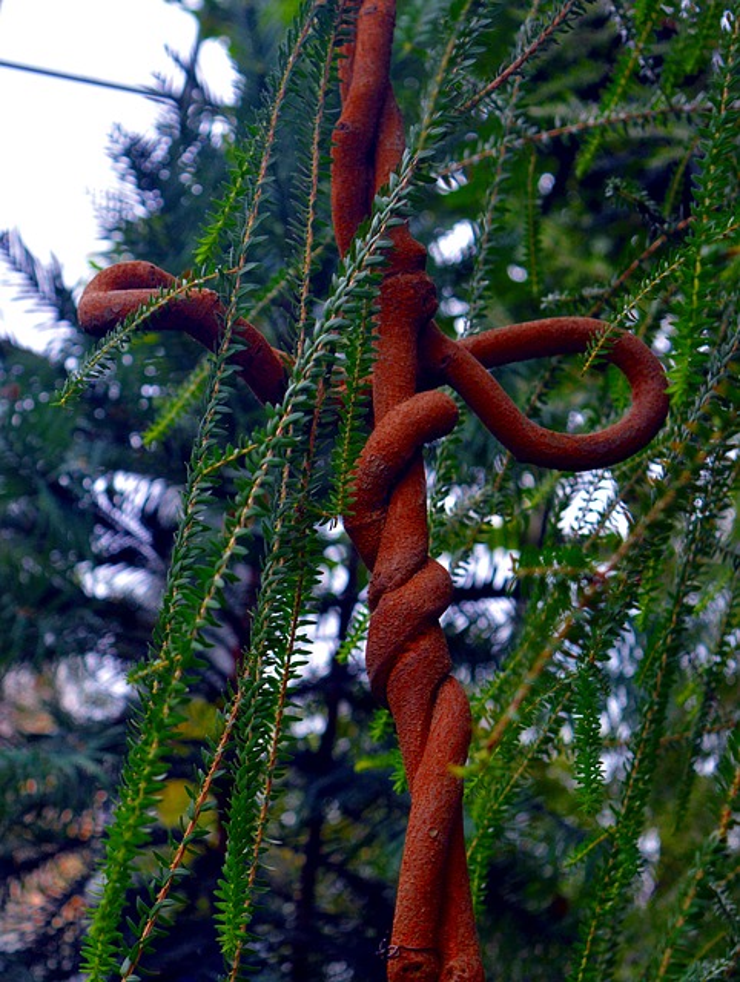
- Looking at this photo, what's the depth of the curled rusty loop @ [180, 316]? Measure in cm. Use a full sentence.
- The photo places the curled rusty loop @ [180, 316] at a depth of 83 centimeters.
